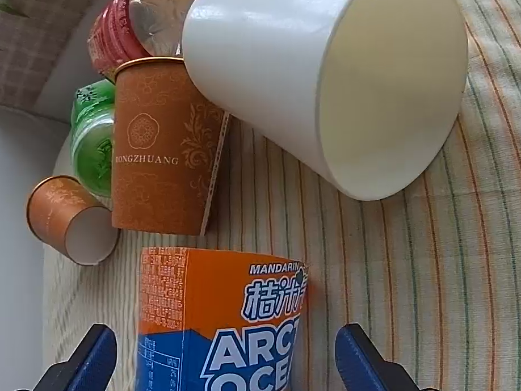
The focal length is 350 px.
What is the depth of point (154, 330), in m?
0.105
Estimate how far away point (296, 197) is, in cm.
15.2
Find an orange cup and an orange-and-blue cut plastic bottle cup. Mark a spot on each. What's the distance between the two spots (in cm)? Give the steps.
Orange cup: pixel (168, 130), depth ≈ 15.2 cm
Orange-and-blue cut plastic bottle cup: pixel (218, 320), depth ≈ 9.8 cm
Offset in the image plane ≈ 7.6 cm
Depth offset = 15.2 − 9.8 = 5.4 cm
Straight-line distance = √(offset in the image plane² + depth offset²) = √(7.6² + 5.4²) = 9.3 cm
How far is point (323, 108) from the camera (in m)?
0.071
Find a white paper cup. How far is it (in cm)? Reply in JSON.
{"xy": [344, 61], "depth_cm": 6.6}
